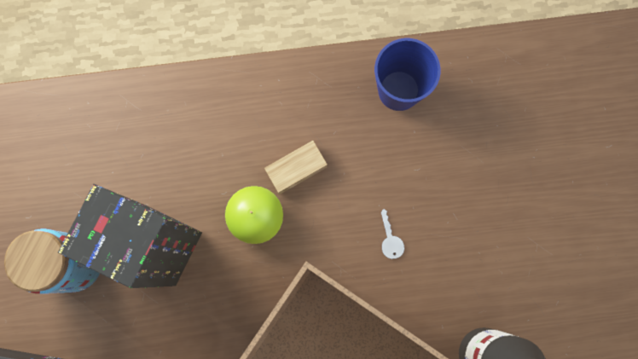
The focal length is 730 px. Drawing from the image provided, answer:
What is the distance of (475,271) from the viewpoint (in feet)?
2.78

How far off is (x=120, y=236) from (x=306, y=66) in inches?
13.30

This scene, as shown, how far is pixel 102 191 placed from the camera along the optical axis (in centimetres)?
65.9

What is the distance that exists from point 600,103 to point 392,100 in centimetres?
26.9

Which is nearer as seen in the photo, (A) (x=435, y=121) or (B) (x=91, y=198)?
(B) (x=91, y=198)

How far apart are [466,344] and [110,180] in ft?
1.49

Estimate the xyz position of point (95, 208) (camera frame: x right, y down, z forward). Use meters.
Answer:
(-0.202, 0.026, 0.657)

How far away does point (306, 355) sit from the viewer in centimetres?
83.3

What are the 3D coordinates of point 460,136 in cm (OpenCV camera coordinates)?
(16.9, -5.1, 86.9)

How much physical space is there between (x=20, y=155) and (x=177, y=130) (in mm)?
190

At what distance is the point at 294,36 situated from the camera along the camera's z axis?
162.8 cm

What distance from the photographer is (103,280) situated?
848 mm

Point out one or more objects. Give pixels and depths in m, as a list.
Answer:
- jar (44, 264): 0.729 m
- cup (406, 73): 0.876 m
- key (391, 240): 0.849 m
- box (129, 240): 0.653 m

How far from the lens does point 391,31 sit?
162.9 cm

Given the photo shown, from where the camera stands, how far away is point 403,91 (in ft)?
2.86

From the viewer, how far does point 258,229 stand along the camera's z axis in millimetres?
800
